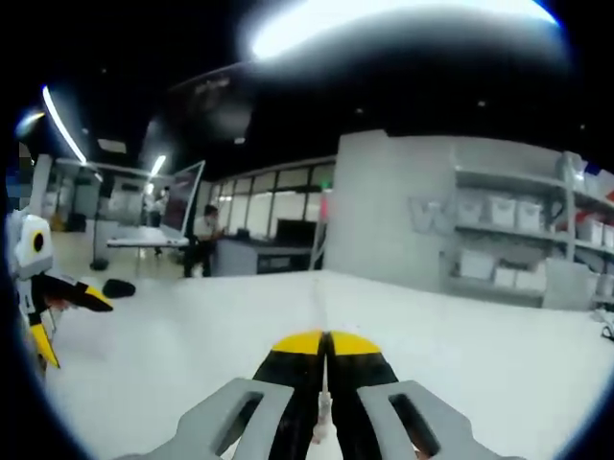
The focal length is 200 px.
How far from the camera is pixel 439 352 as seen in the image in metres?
0.32

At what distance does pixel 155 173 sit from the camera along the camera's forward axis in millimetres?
3701

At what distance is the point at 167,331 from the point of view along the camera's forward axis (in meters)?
0.27

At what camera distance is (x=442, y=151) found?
2142mm

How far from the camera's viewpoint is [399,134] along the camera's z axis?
8.262 feet

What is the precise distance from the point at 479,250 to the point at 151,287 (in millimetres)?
2590

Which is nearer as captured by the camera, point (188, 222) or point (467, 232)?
point (188, 222)

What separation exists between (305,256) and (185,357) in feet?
8.53

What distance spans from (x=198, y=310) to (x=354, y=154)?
3.03 metres

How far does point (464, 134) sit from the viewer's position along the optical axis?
194.2 cm

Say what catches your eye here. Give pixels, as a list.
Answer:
- bag [323,422]

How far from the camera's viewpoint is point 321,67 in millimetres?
1910

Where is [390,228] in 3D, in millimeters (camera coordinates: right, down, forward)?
(914, -117, 2496)

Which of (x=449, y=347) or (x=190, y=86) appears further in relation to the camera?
(x=190, y=86)

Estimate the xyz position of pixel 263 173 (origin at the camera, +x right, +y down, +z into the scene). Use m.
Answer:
(-1.398, -1.589, 4.762)

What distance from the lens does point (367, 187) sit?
2.75m

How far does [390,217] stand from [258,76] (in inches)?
91.72
